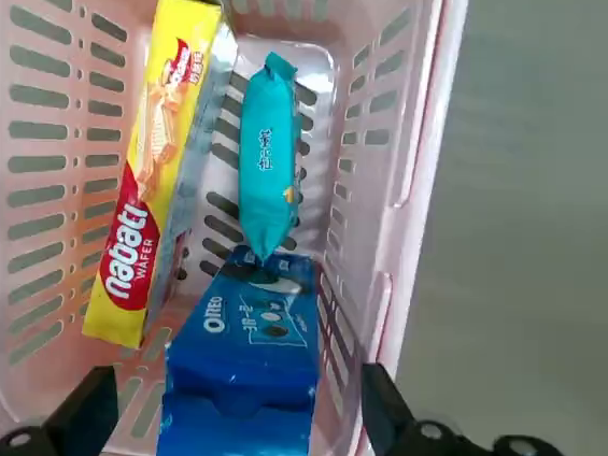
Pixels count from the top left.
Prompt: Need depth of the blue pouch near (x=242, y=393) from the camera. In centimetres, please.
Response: 15.6 centimetres, roughly.

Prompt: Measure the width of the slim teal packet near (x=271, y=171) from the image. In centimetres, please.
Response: Around 3.6 centimetres across.

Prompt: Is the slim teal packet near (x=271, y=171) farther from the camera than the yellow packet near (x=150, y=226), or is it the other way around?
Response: the slim teal packet

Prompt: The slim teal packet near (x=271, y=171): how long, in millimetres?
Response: around 131 millimetres

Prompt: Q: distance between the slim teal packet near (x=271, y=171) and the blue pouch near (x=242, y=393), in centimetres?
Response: That's roughly 14.8 centimetres.

